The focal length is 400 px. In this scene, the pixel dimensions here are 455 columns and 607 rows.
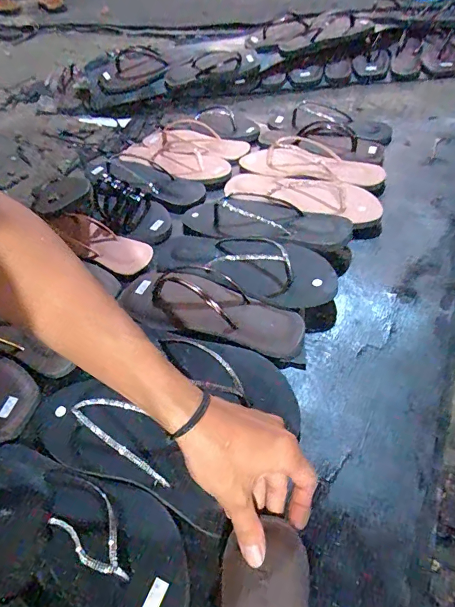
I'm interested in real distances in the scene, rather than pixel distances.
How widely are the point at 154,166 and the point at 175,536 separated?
60.5cm

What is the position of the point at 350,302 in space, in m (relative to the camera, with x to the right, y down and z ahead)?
(0.158, -0.002, 0.512)

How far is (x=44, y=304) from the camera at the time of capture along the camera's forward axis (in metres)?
0.285

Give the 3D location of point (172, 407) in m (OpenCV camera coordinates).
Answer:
(-0.039, 0.073, 0.282)

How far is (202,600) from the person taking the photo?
0.310m

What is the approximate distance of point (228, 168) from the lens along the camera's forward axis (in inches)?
28.22

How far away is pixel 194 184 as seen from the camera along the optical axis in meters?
0.693

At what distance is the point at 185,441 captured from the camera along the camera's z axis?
0.934 ft

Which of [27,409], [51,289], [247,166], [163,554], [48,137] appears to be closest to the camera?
[51,289]

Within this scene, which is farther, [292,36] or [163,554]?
[292,36]

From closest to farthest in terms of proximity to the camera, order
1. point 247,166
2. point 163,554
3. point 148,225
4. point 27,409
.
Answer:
point 163,554 → point 27,409 → point 148,225 → point 247,166

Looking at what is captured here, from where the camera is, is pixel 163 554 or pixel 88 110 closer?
pixel 163 554

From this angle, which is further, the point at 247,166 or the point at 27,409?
the point at 247,166

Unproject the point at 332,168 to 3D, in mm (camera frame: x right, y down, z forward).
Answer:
(183, -235, 695)

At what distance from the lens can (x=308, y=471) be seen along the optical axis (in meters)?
0.314

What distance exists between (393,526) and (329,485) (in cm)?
6.0

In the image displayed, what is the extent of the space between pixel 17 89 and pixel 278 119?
761 millimetres

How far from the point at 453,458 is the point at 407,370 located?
98mm

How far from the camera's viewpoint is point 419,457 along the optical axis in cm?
38.4

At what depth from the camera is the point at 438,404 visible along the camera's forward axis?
41.8cm

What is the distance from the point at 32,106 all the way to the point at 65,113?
99 millimetres

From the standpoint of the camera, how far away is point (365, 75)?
948 mm

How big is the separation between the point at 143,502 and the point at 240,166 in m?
0.563
